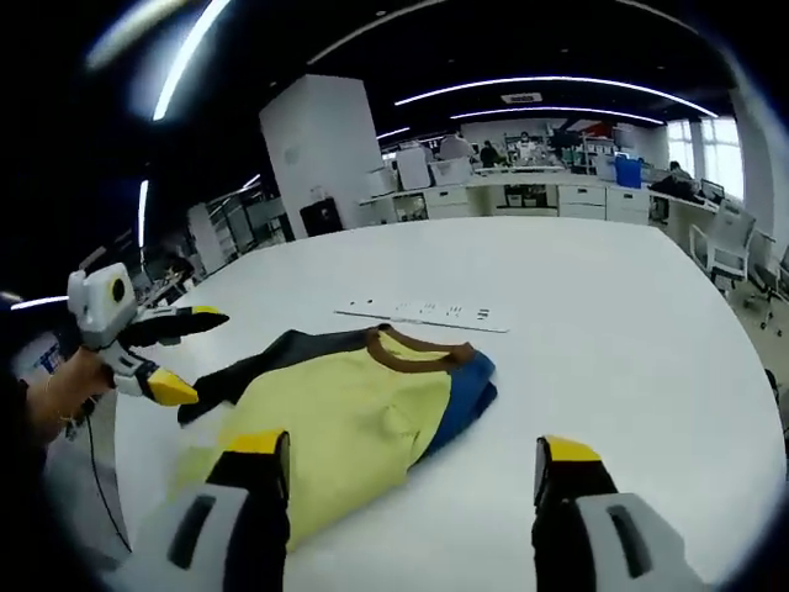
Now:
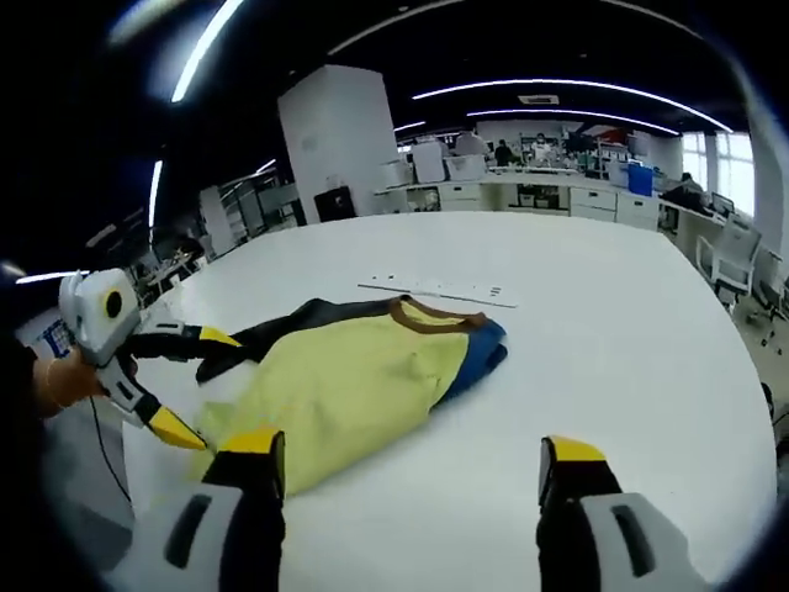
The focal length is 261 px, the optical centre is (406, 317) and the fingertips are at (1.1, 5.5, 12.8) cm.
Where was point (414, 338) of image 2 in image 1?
[392, 379]
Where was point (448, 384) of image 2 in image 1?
[427, 439]
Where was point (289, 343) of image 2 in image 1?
[263, 384]
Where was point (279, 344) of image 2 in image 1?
[253, 386]
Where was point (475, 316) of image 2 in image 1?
[460, 347]
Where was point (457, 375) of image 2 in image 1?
[439, 427]
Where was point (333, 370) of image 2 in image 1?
[306, 418]
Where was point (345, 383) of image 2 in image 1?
[318, 434]
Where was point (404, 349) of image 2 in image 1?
[380, 395]
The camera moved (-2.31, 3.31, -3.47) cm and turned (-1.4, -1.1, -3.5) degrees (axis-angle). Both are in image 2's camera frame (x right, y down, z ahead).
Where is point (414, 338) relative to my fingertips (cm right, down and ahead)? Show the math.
In image 1: (392, 379)
Lens distortion: small
Corrected for the turn = (392, 379) rotated by (1.4, 1.1, 3.5) degrees = (394, 371)
Disparity in y = 371 − 338 = 33 px
Pixels from centre = 371 − 317 = 54 px
Depth = (focal length × move down − pixels from centre × move ahead) / disparity = (261 × 3.31 − 54 × (-3.47)) / 33 = (863.91 − (-187.38)) / 33 = 1051.29 / 33 = 31.9 cm
Right of the camera = (x − centre x) × depth / focal length = (414 − 406) × 31.9 / 261 = 1.0 cm
Down from the camera = (y − centre y) × depth / focal length = (338 − 317) × 31.9 / 261 = 2.6 cm
Offset = (right, down, depth) − fingertips = (1.0, 2.6, 31.9) − (1.1, 5.5, 12.8) = (-0.1, -2.9, 19.1) cm
Would closing now pinch that exact spot? no
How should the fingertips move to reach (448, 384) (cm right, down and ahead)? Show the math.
In image 1: (427, 439)
Lens distortion: too large to triangulate
Estimated depth ≈ 22.4 cm
Right of the camera ≈ 3.7 cm
Down from the camera ≈ 5.9 cm
Offset = (right, down, depth) − fingertips = (3.7, 5.9, 22.4) − (1.1, 5.5, 12.8) = (2.6, 0.4, 9.6) cm
Would closing now pinch that exact spot? no
